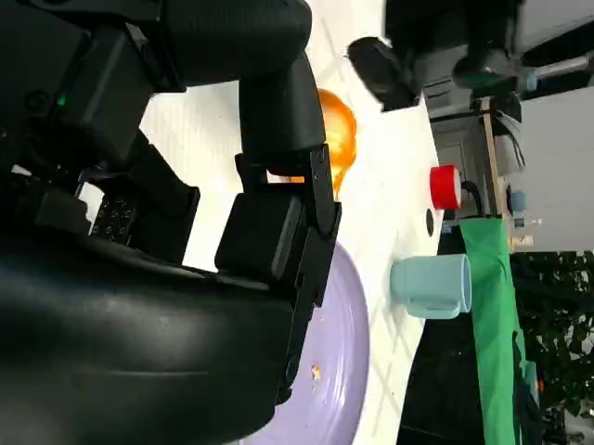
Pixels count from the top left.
[request] At what distance from the camera does the surface at (226, 90) appear, in centimetres? A rough figure will do. Use a full sentence.
[reply] The z-distance from the camera to the surface at (226, 90) is 26 centimetres.
